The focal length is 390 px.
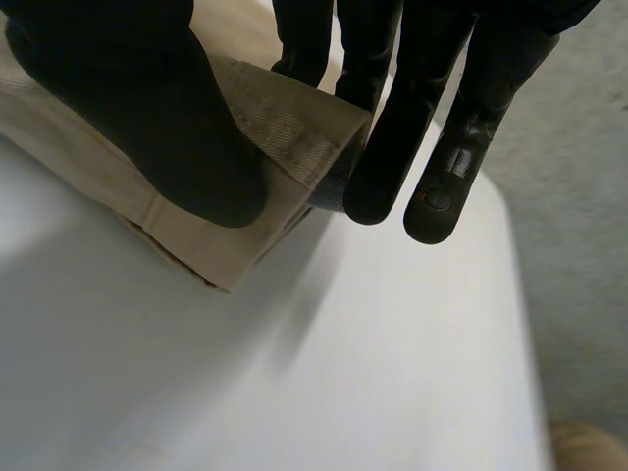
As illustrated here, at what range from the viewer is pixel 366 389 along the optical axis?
0.238 metres

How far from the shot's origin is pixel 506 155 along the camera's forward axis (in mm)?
654

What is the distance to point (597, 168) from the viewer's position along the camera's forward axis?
61.6 centimetres

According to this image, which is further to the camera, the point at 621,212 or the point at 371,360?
the point at 621,212

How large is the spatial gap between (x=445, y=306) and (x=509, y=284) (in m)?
0.176

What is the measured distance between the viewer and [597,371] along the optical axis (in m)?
0.796

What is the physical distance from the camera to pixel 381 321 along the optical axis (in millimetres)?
272

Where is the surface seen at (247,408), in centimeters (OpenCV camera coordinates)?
(-3.0, 8.4, 18.3)

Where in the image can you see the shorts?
[285, 146]

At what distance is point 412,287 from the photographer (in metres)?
0.316

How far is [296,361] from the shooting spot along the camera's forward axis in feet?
0.697

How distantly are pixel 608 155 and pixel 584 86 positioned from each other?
11.9 cm

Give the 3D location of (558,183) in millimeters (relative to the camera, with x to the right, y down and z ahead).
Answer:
(419, -82, 647)

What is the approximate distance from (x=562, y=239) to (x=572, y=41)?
1.080ft

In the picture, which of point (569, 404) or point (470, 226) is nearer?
point (470, 226)

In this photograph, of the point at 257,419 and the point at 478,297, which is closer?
the point at 257,419

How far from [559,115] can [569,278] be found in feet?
1.020

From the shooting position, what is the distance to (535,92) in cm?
59.5
